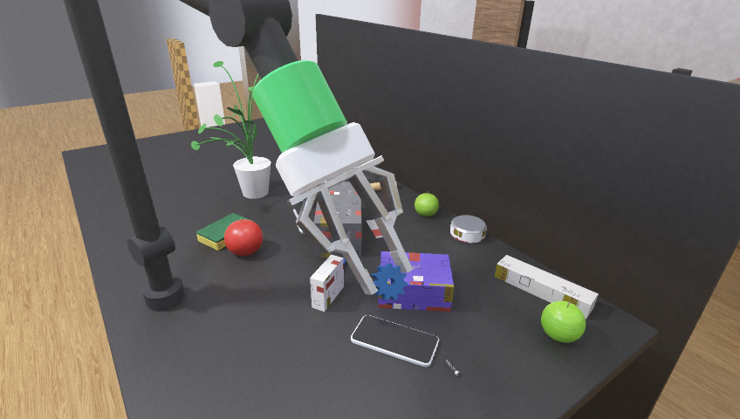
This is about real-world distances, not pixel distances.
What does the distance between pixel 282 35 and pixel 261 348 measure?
525mm

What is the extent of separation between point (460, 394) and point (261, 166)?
79.0 cm

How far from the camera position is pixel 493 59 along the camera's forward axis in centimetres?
116.5

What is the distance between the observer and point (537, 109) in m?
1.098

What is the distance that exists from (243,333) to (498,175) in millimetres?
837

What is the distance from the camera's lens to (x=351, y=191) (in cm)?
106.3

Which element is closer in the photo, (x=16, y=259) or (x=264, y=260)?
(x=264, y=260)

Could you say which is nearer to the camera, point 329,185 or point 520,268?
point 329,185

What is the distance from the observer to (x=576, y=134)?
103.1cm

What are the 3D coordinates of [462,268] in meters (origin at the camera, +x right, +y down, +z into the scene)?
(0.203, 0.129, 0.947)

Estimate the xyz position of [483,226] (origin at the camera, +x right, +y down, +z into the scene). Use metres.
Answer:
(0.273, 0.041, 1.037)

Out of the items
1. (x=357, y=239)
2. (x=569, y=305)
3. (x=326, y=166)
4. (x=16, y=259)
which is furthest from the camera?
(x=16, y=259)

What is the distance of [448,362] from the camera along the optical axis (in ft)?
2.328

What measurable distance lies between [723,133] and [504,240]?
0.609 metres

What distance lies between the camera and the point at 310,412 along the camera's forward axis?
0.632 metres

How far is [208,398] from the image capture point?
649 millimetres

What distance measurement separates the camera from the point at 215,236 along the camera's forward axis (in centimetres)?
98.9

